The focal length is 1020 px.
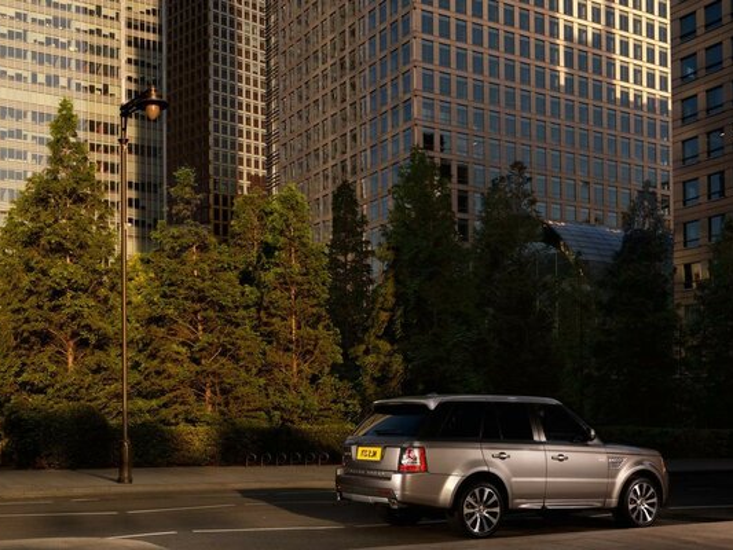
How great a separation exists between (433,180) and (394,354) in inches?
332

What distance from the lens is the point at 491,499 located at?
13.7 metres

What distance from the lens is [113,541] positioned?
12.4 m

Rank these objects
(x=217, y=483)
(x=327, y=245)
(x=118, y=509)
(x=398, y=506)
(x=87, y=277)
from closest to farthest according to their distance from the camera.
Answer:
(x=398, y=506), (x=118, y=509), (x=217, y=483), (x=87, y=277), (x=327, y=245)

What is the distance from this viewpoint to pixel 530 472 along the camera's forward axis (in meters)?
14.1

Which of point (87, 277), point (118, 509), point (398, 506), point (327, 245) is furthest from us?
point (327, 245)

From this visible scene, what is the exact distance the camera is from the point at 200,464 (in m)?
29.0

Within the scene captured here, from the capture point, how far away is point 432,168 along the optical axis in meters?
43.7

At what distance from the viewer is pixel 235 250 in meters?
34.2

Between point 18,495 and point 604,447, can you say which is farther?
point 18,495

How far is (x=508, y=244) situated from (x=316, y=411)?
15.6 meters

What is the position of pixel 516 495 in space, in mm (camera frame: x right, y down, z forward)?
(2045, 3012, 13985)

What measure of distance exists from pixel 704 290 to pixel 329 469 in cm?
2777

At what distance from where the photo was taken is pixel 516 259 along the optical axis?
43184mm

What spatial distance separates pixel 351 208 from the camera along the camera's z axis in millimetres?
48620

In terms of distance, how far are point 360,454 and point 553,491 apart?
9.03 ft

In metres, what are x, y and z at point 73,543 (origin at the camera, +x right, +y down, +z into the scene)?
(-3.46, 3.18, 12.02)

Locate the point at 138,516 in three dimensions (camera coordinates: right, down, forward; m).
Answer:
(-3.66, 3.87, 16.31)

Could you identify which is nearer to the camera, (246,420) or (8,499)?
(8,499)

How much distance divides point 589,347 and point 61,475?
91.1 ft

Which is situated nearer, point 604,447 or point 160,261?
point 604,447

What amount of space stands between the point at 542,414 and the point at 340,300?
31339mm

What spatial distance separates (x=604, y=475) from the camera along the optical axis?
14.6 meters
